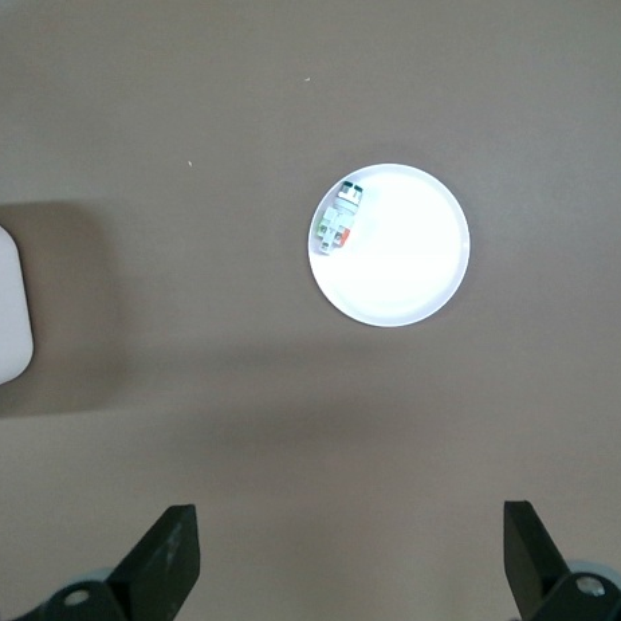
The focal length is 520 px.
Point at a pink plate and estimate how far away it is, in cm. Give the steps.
Position in the image: (408, 268)
Edges: (307, 245), (470, 245)
Size in the image = 470 - 307 = 163 px
True size: about 18.6 cm
Distance from the camera = focal length * true size / size in the image = 520 * 18.6 / 163 = 59.3 cm
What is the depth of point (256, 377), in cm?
63.2
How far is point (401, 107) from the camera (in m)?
0.590
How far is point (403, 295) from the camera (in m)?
0.613
